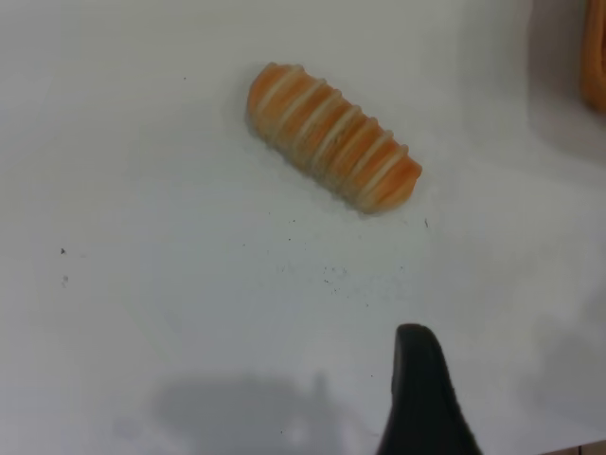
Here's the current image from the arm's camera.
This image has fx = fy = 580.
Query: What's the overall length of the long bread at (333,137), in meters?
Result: 0.144 meters.
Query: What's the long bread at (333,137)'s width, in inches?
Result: 2.5 inches.
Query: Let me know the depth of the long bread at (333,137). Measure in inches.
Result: 16.4 inches.
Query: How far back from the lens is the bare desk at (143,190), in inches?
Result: 17.2 inches.
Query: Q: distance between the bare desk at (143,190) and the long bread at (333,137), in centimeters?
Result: 14.8 centimeters.
